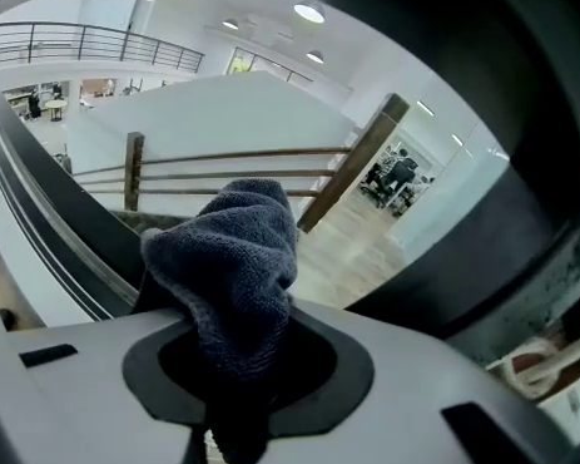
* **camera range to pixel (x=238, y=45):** 15.6 ft
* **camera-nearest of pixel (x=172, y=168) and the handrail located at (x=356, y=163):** the handrail located at (x=356, y=163)
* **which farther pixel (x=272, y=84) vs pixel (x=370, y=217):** pixel (x=370, y=217)
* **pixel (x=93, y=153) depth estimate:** 5.7 ft
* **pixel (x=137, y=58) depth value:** 9.7 ft
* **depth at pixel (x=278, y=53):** 15.3 ft
